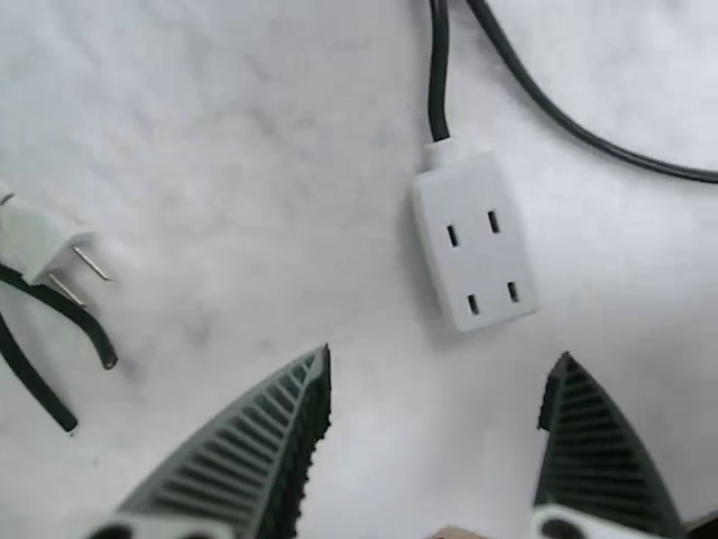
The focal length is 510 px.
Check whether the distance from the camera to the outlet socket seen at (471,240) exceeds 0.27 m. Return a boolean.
False
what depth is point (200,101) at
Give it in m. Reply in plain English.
Point (200,101) is at a depth of 0.157 m.
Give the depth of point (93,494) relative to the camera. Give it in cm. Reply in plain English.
The camera is separated from point (93,494) by 19.4 cm.
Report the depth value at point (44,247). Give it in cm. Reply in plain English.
The estimated depth of point (44,247) from the camera is 16.2 cm.
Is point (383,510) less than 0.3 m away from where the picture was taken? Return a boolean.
True
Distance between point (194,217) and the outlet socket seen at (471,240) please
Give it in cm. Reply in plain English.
The distance separating point (194,217) and the outlet socket seen at (471,240) is roughly 8.9 cm.
